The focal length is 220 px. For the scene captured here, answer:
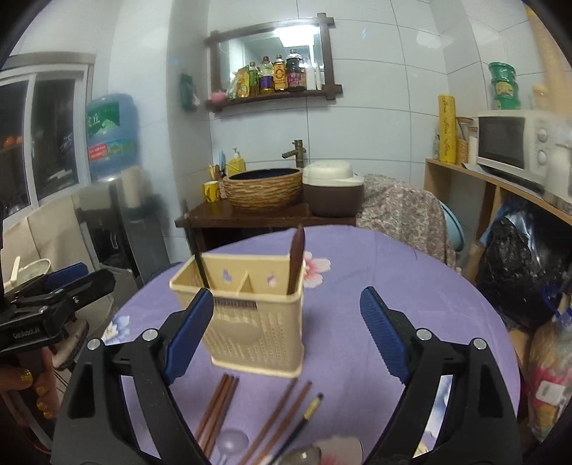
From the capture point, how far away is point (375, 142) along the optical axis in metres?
1.074

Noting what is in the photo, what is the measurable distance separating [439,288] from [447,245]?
21.35 inches

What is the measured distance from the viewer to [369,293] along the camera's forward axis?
101 millimetres

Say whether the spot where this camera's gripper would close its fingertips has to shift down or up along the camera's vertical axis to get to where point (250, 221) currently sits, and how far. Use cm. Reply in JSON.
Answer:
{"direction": "up", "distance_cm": 7.1}

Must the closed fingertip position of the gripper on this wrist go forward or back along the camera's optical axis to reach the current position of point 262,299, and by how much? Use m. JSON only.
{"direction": "forward", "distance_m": 0.059}

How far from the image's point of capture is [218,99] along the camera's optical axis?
1020mm

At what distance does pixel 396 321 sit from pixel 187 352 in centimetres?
8.8

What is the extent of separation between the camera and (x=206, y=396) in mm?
217

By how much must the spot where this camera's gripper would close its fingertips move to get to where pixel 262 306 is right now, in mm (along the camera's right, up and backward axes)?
(-23, -33, -64)

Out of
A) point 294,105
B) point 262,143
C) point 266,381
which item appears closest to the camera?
point 266,381

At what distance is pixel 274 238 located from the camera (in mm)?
627

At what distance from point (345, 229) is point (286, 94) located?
31.66 inches

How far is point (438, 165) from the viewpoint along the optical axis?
1.020 metres

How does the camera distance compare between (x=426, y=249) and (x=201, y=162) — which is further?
(x=201, y=162)

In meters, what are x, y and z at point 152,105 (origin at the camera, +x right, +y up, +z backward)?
(-0.634, 0.594, -0.774)

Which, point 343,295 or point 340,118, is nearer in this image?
point 343,295

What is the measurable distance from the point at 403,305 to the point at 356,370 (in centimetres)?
16.2

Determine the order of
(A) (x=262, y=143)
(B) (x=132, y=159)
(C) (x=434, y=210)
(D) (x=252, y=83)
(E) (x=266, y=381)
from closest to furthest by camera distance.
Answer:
(E) (x=266, y=381) < (C) (x=434, y=210) < (B) (x=132, y=159) < (D) (x=252, y=83) < (A) (x=262, y=143)

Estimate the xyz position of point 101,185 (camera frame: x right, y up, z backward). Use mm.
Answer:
(-794, 192, -678)

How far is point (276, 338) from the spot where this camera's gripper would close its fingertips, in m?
0.115

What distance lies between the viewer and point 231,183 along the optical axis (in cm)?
87.1

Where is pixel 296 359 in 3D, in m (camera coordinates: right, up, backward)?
(0.012, -0.161, -0.241)

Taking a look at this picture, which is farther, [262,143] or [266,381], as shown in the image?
[262,143]

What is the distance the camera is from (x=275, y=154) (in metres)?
1.193

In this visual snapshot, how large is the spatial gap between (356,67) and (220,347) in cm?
132.9

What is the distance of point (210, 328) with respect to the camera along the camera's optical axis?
22.6 cm

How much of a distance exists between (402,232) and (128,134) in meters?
1.253
